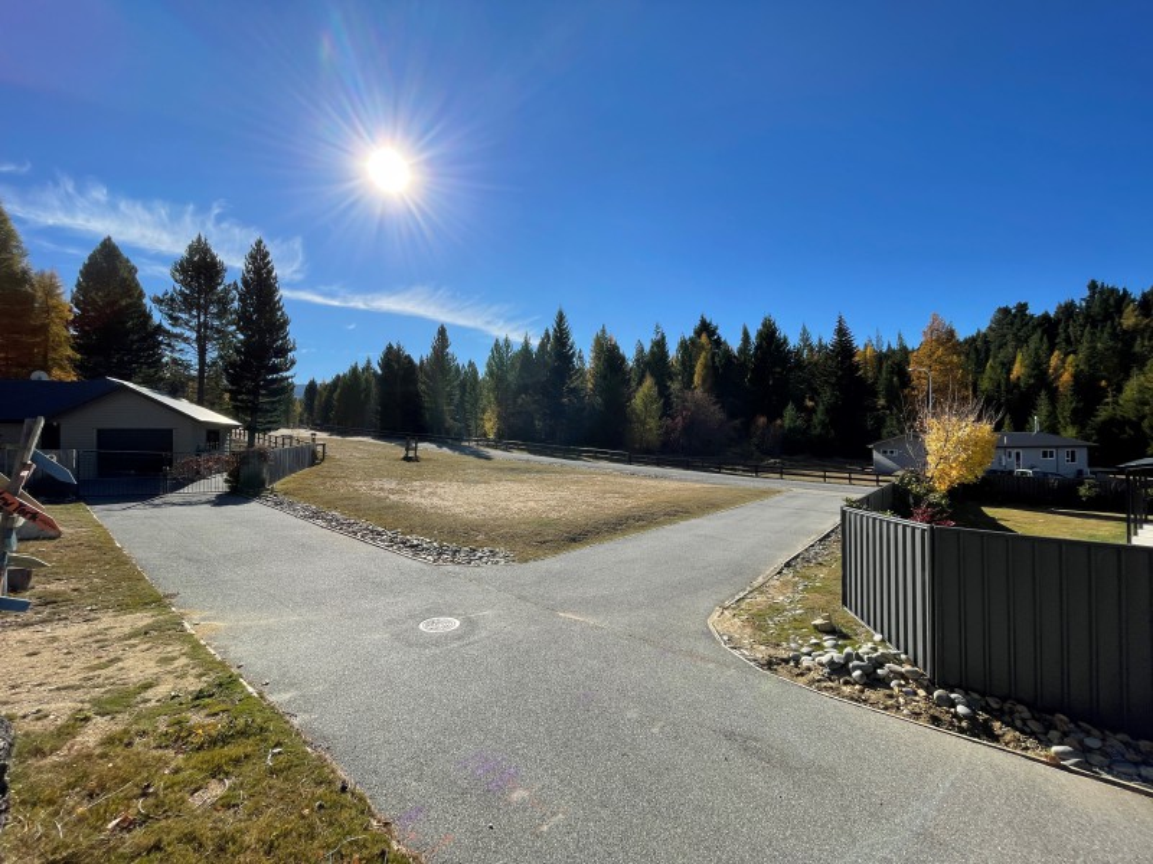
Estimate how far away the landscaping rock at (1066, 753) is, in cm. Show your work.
Edge pixels: (1050, 753), (1081, 753)
Real span: about 26.6 cm
Apparent span = 1081 - 1050 = 31 px
Focal length: about 530 px
Depth = focal length * real span / apparent span = 530 * 26.6 / 31 = 454.8 cm
